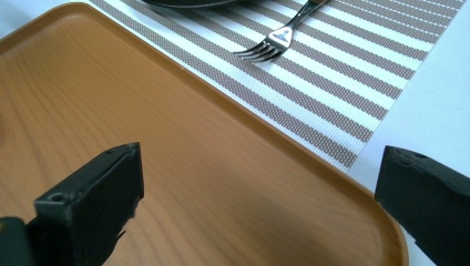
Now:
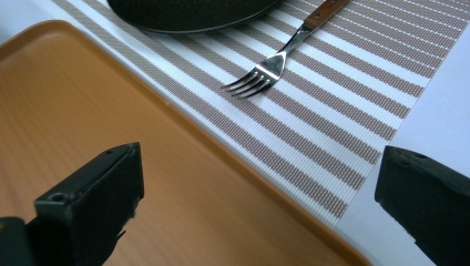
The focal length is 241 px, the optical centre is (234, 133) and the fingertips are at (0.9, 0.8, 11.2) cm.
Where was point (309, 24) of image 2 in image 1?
out of view
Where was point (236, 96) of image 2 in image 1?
[247, 64]
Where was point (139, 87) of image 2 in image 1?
[153, 56]
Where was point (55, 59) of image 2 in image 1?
[76, 37]
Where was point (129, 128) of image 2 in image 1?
[145, 93]
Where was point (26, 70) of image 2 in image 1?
[48, 47]
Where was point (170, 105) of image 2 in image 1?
[183, 71]
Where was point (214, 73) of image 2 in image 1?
[224, 45]
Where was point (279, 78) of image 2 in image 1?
[288, 47]
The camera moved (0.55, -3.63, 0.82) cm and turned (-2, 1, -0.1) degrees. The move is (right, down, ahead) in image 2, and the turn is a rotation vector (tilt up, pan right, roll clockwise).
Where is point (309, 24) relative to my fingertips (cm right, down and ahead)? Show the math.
Same point in image 1: out of view, so can't triangulate
Estimated depth ≈ 21.0 cm
Right of the camera = (x - centre x) * depth / focal length = (309 - 234) * 21.0 / 241 = 6.5 cm
Down from the camera = (y - centre y) * depth / focal length = (24 - 133) * 21.0 / 241 = -9.5 cm
Offset = (right, down, depth) - fingertips = (6.5, -9.5, 21.0) - (0.9, 0.8, 11.2) = (5.6, -10.3, 9.8) cm
Between the fingers? no
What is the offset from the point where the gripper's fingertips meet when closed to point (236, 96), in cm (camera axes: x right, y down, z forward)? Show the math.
Same point in image 1: (247, 64)
Lens distortion: small
Without the rotation = (247, 64) rotated by (2, -1, 0.1) degrees = (243, 55)
Shift in y = 55 - 96 = -41 px
Pixels from centre = 55 - 133 = -78 px
Depth = (focal length * move down - pixels from centre * move ahead) / shift = (241 * (-3.63) - (-78) * 0.82) / (-41) = (-874.83 - (-63.96)) / (-41) = -810.87 / (-41) = 19.8 cm
Right of the camera = (x - centre x) * depth / focal length = (236 - 234) * 19.8 / 241 = 0.2 cm
Down from the camera = (y - centre y) * depth / focal length = (96 - 133) * 19.8 / 241 = -3.0 cm
Offset = (right, down, depth) - fingertips = (0.2, -3.0, 19.8) - (0.9, 0.8, 11.2) = (-0.7, -3.8, 8.6) cm
Between the fingers? no
